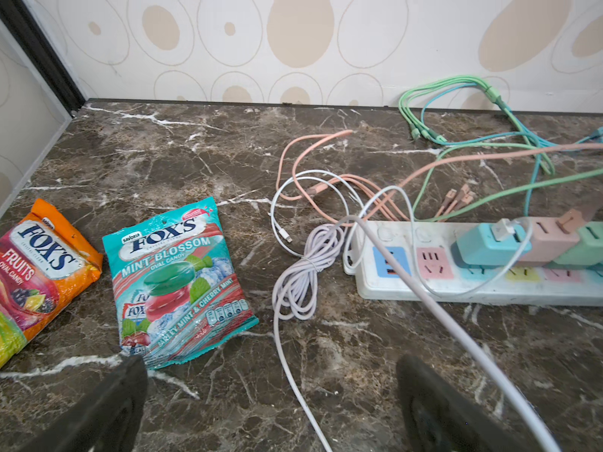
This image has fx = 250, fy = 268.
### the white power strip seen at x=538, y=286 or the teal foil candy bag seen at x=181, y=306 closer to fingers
teal foil candy bag

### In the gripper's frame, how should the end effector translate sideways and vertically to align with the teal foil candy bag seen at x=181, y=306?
left by 0.082 m, then down by 0.084 m

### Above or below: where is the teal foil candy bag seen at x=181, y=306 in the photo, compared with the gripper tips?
above

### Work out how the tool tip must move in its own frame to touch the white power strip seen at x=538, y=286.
right by 0.265 m, then down by 0.072 m, then forward by 0.131 m

